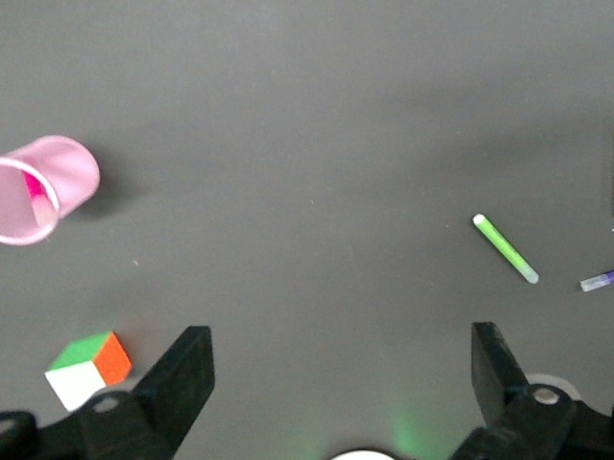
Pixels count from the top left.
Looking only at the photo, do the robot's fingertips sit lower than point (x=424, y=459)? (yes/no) no
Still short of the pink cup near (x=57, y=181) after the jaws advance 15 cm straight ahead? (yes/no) yes
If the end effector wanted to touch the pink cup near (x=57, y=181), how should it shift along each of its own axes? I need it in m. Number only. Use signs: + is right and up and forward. -0.309, 0.034, 0.307
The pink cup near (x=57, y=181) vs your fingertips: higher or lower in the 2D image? higher
